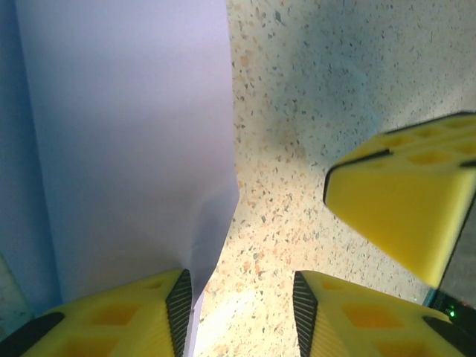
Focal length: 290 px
Prompt: Looking at the image, is the paper located at [129, 76] situated on the gripper's left or right?
Response: left

